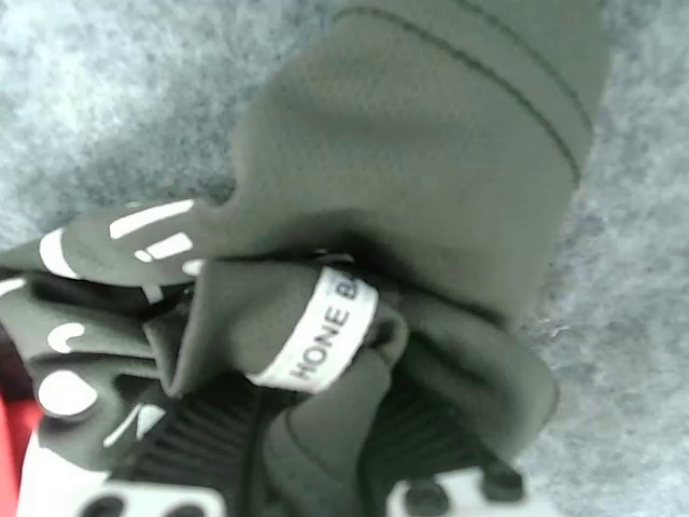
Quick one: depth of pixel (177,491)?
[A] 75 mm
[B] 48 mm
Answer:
[A] 75 mm
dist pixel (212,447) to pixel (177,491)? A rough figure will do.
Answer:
12 mm.
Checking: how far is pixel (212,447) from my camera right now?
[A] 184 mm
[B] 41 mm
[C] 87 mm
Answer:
[C] 87 mm
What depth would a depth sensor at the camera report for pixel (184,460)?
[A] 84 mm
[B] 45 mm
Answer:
[A] 84 mm
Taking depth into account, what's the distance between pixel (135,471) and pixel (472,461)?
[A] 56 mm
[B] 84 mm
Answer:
[A] 56 mm
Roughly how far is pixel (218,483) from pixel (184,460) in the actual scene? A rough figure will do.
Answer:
8 mm.
